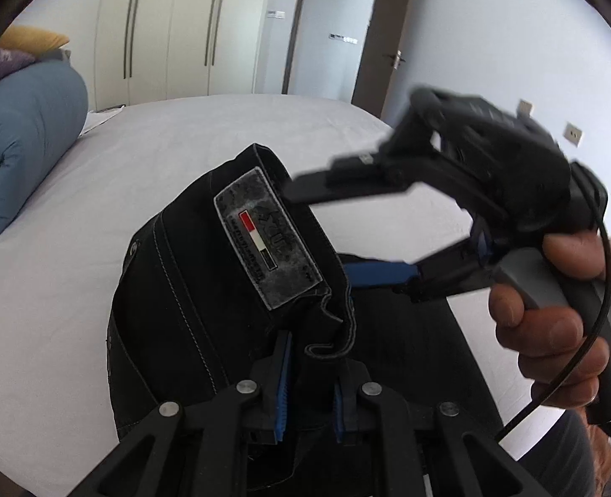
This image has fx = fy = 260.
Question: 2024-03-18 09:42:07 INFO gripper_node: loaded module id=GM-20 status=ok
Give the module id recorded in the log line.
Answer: GM-20

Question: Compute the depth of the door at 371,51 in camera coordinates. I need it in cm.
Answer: 175.1

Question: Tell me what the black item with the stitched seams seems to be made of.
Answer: It seems to be made of fabric.

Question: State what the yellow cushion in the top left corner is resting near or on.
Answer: The yellow cushion is on top of the pile beside the blue bedding.

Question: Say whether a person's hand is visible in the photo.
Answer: Yes, on the right.

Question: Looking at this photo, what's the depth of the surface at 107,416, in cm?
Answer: 14.7

